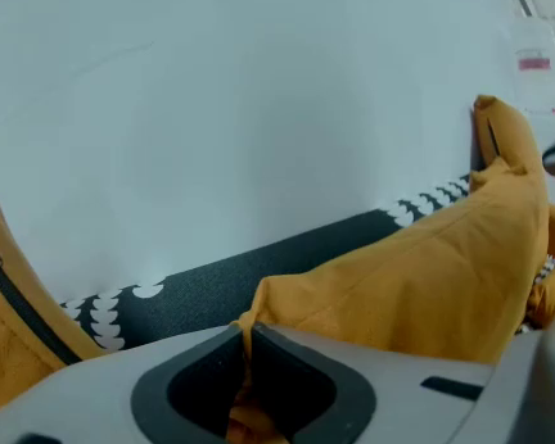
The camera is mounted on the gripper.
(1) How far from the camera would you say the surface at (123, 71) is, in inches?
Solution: 5.7 in
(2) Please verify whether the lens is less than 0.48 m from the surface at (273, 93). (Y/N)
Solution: Y
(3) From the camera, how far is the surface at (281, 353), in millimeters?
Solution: 76 mm
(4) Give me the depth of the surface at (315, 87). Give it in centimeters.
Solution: 23.2 cm
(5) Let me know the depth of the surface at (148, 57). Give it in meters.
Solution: 0.151 m
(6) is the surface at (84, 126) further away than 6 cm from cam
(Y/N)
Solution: Y
